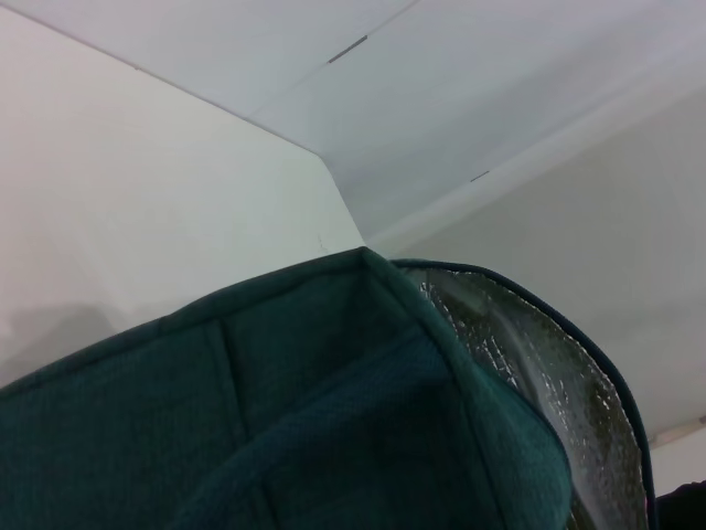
Hey, which is nearer the camera, the spot at (143, 149) or the spot at (361, 186)? Use a full sentence.

In the comparison between the spot at (143, 149) and the spot at (361, 186), the closer to the camera is the spot at (143, 149).

What's the z-distance of the spot at (632, 282) from the camera? Use a full sentence.

The spot at (632, 282) appears at a camera distance of 143.4 cm.

I want to know how far the spot at (327, 24) is from the camera. Use a full sentence.

Relative to the camera, the spot at (327, 24) sits at a depth of 55.8 cm.

I'd like the distance from the camera to the spot at (467, 152). Use a full sentence.

The depth of the spot at (467, 152) is 107.8 cm.

How far is the spot at (474, 158) from where the picture was taken? Use a full sentence.

The spot at (474, 158) appears at a camera distance of 112.5 cm.

